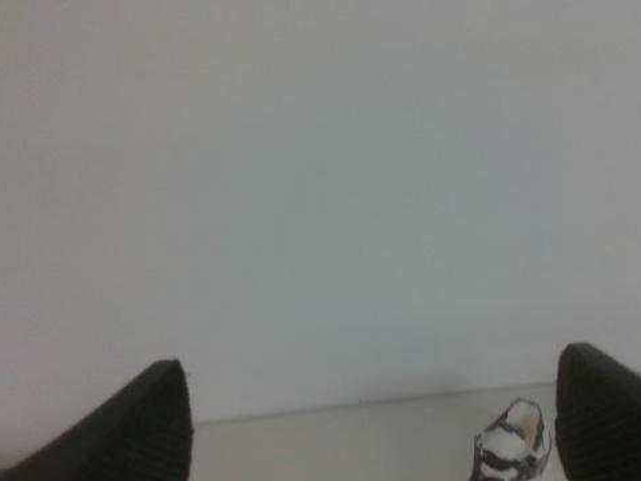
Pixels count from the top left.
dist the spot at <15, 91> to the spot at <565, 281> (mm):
485
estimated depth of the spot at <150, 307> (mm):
563
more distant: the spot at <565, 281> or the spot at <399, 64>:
spot at <565, 281>
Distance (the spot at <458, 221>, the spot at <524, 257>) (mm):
72
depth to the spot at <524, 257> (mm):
536
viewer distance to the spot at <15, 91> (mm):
476
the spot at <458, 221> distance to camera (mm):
522
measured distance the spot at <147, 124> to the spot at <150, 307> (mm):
171
